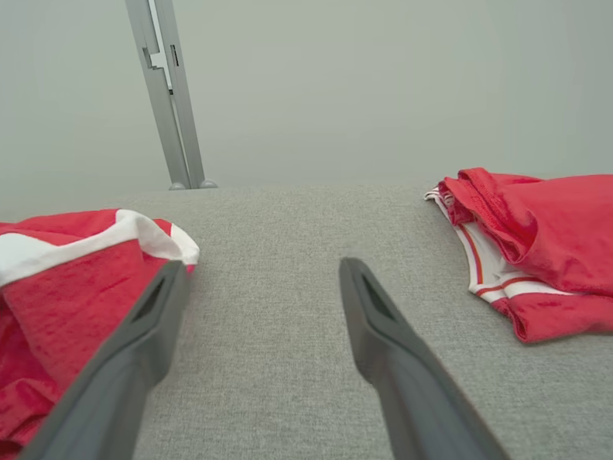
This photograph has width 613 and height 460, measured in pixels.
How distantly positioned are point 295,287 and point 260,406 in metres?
0.10

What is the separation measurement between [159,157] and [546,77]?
0.73 m

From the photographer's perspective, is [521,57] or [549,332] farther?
[521,57]

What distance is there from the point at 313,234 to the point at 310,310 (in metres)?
0.10

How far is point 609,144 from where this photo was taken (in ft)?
2.65

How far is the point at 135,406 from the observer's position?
6.8 cm

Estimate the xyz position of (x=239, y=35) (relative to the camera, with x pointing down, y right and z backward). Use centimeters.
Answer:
(-33.9, -11.6, -66.3)

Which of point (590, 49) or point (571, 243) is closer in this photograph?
point (571, 243)

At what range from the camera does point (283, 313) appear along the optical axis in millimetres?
262

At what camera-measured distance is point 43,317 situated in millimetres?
157

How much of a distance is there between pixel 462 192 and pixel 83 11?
688mm

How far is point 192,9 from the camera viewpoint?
2.090ft

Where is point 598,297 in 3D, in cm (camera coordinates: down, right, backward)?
(4.2, 17.9, -25.8)

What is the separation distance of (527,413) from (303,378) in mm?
114

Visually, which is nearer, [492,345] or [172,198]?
[492,345]

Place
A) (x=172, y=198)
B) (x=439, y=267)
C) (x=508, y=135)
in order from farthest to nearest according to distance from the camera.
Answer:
(x=508, y=135), (x=172, y=198), (x=439, y=267)

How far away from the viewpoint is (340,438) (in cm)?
19.3

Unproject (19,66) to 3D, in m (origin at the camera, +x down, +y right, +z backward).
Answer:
(-0.314, -0.544, -0.656)

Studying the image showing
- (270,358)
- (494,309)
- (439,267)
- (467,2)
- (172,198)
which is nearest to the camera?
(270,358)

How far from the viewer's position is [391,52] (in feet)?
2.28

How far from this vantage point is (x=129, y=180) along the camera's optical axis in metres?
0.79

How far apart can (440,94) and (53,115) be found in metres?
0.75

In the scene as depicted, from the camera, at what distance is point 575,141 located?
0.80m
